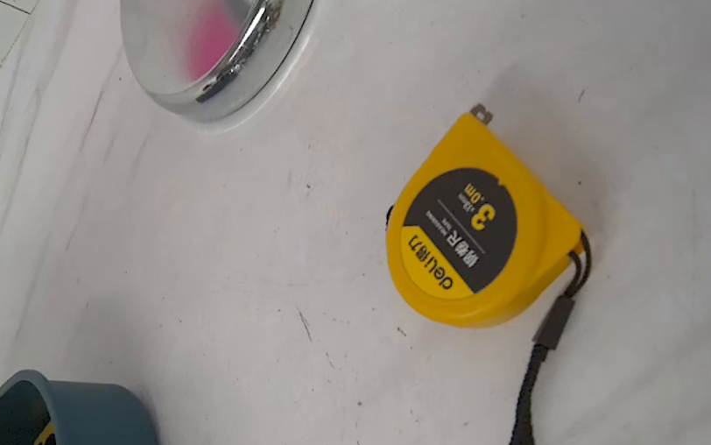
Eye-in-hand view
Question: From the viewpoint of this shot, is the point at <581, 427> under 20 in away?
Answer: Yes.

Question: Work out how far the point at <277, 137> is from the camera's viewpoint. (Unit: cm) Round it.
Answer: 30 cm.

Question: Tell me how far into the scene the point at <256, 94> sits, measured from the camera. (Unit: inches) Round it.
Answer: 12 in.

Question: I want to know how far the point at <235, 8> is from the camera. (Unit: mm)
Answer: 293 mm.

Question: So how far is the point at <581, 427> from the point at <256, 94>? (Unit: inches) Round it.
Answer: 8 in.

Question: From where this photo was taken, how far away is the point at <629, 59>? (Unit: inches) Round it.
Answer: 8 in.

